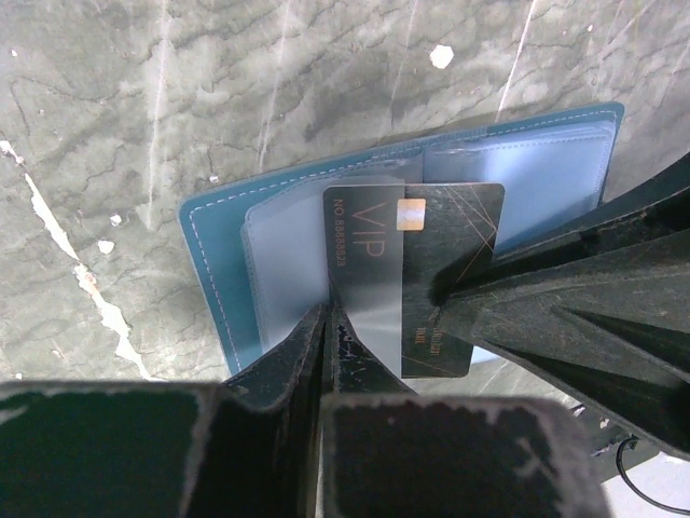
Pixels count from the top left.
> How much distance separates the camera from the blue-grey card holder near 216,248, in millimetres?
127 mm
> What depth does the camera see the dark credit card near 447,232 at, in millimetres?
130 mm
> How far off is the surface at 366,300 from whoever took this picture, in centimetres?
14.4 cm
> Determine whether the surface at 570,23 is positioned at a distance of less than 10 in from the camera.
Yes
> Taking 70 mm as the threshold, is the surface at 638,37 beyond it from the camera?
Yes
